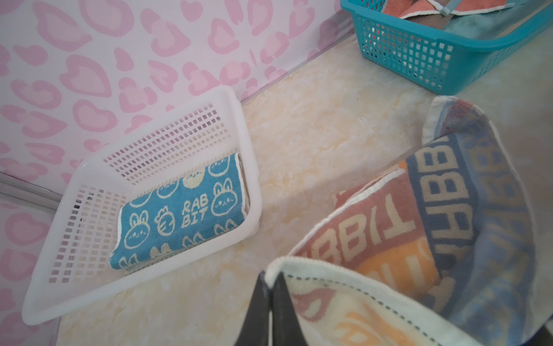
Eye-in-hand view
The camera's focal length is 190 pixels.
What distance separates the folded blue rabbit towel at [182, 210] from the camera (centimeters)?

34.9

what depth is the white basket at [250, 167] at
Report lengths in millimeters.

234

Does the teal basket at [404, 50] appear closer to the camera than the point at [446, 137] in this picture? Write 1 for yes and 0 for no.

0

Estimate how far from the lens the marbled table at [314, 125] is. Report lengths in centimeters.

36.8

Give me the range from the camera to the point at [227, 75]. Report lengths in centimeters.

45.1

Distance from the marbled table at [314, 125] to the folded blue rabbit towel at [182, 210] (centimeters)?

28.3

